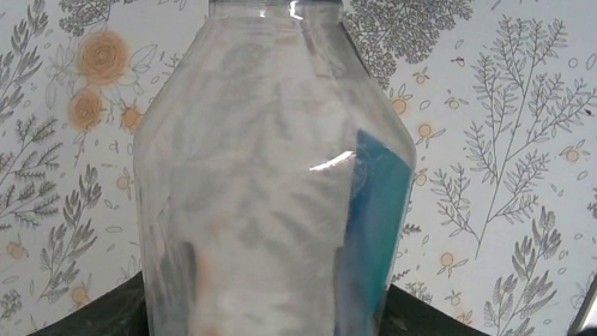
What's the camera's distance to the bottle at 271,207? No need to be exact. The picture puts the bottle at 271,207 at a depth of 77 mm.
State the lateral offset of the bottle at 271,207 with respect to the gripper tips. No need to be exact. Compared with the fingertips, the bottle at 271,207 sits off to the side by 1 mm right.
